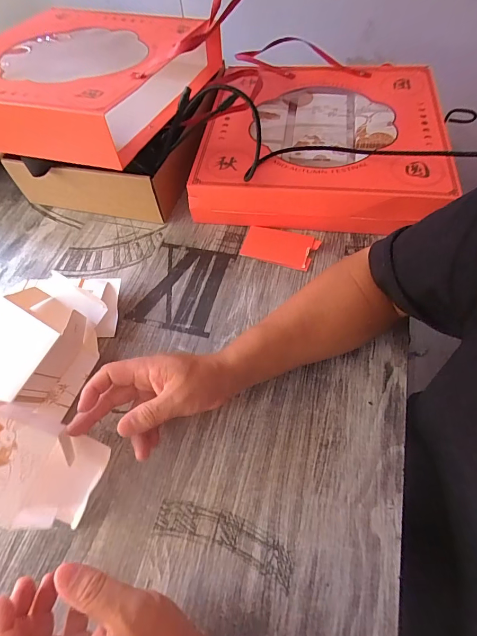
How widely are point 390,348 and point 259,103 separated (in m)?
0.469

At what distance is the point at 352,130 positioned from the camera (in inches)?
23.82

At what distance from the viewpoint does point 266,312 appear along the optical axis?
478 millimetres

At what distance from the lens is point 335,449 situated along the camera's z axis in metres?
0.380

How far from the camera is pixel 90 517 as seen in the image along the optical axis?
365 millimetres

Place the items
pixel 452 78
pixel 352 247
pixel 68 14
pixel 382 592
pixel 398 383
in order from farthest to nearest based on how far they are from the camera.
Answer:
pixel 452 78 → pixel 68 14 → pixel 352 247 → pixel 398 383 → pixel 382 592

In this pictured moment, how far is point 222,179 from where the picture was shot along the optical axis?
20.21 inches

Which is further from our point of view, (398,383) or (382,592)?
(398,383)

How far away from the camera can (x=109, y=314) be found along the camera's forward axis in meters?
0.479

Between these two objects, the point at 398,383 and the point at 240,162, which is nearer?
the point at 398,383

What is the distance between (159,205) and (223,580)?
1.569 ft

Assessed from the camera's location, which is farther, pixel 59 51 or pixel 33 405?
pixel 59 51

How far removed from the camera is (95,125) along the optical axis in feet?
1.391

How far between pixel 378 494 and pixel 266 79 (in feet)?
2.184

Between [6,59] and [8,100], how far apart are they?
14.6 cm

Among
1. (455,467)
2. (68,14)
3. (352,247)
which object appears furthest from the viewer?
(68,14)

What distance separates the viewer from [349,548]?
33.5 cm

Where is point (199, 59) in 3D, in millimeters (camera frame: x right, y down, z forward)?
(-71, -468, 651)

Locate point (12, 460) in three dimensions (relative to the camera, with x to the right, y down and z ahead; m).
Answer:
(-0.193, 0.122, 0.307)

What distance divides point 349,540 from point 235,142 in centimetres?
54.1

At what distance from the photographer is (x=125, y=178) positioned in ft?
1.680

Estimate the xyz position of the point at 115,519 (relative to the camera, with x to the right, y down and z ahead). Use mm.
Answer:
(-124, 202, 361)

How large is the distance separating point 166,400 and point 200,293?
0.203 meters
